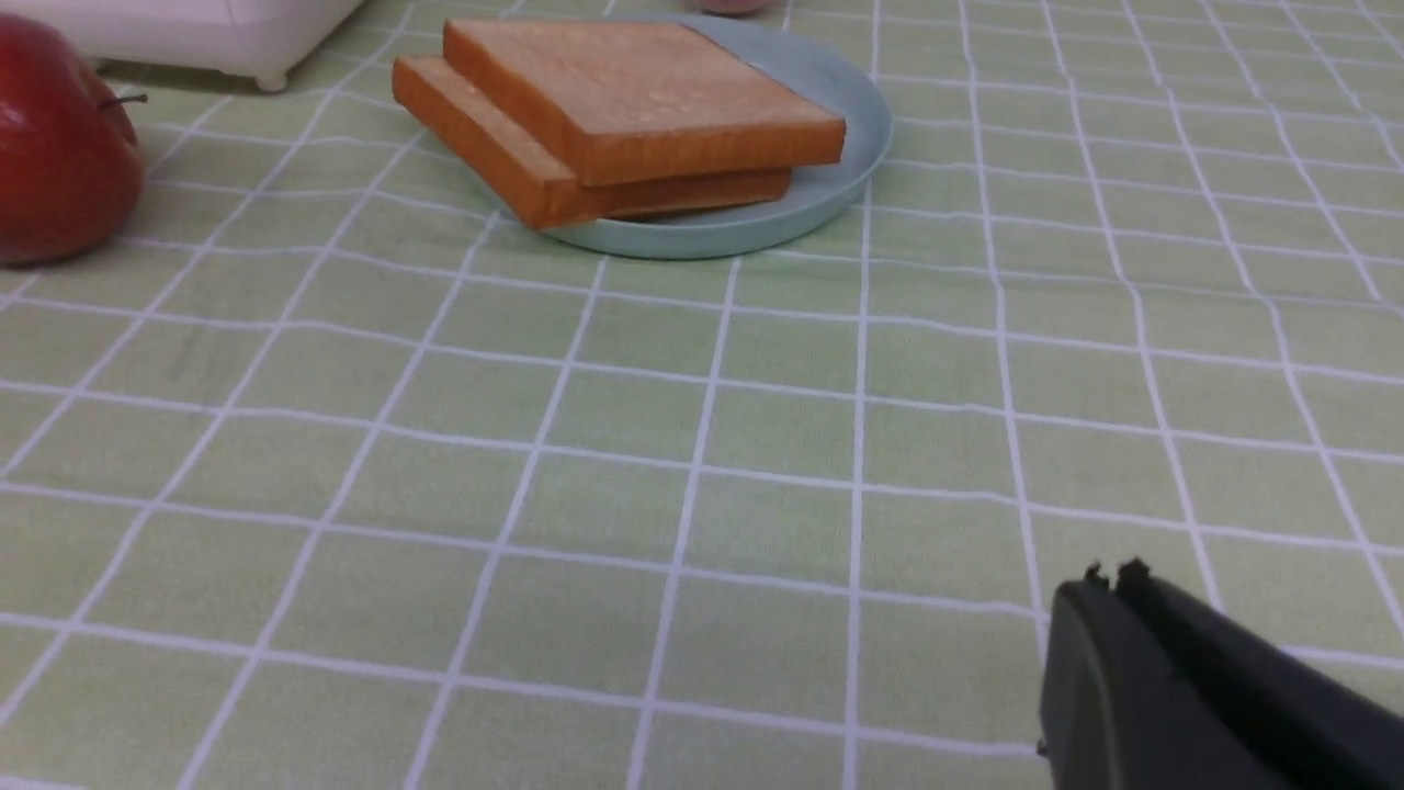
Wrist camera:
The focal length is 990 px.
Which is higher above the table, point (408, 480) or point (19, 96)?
point (19, 96)

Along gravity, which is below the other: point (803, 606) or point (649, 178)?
point (803, 606)

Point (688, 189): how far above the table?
~2.4 centimeters

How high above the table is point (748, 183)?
~1.9 centimeters

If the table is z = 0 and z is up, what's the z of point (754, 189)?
~1.5 centimeters

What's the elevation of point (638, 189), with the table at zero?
~2.9 centimeters

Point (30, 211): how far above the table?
~3.2 centimeters

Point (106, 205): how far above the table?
~2.4 centimeters

